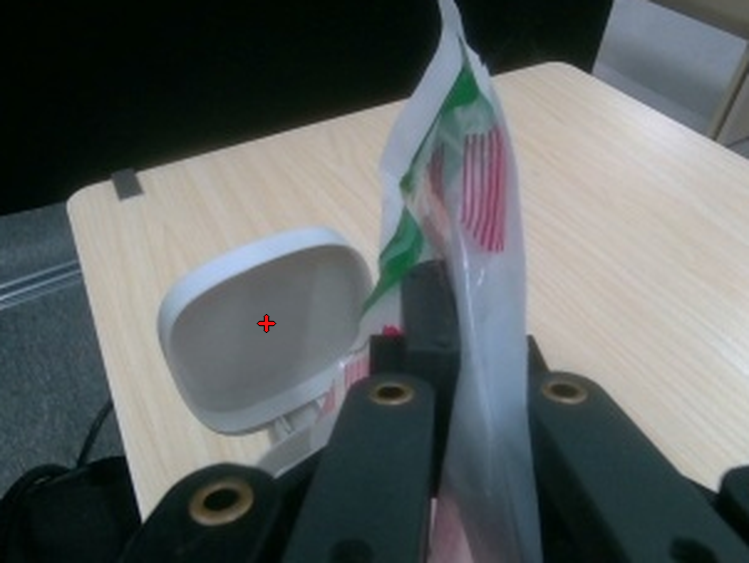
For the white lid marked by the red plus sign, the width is 7.3 centimeters.
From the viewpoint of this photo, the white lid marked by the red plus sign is 18.0 centimeters away.
